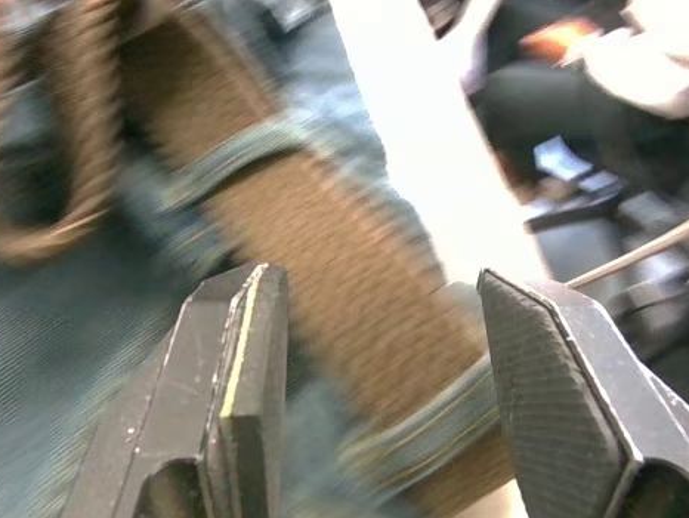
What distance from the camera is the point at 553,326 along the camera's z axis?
7.3 centimetres

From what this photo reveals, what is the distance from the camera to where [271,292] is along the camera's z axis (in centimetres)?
8.4

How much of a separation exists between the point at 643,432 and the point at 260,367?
0.042m

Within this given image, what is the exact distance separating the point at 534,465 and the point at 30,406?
0.095m

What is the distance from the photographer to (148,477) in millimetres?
56

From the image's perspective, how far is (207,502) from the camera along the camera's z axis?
0.061 metres

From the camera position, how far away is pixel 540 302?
7.9 cm

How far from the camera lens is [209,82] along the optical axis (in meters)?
0.134

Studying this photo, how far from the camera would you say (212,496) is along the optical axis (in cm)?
6.1

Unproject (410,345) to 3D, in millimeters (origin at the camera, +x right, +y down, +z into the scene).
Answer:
(13, 17, 113)

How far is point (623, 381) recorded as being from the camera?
0.066 meters

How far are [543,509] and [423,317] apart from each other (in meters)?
0.046

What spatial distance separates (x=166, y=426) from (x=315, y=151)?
0.274ft

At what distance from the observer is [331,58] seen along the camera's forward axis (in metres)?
0.247

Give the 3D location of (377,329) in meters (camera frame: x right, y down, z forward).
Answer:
(0.006, 0.014, 0.115)

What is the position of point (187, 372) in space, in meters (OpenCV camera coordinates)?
(-0.018, 0.013, 0.066)

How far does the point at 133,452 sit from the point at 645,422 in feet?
0.177
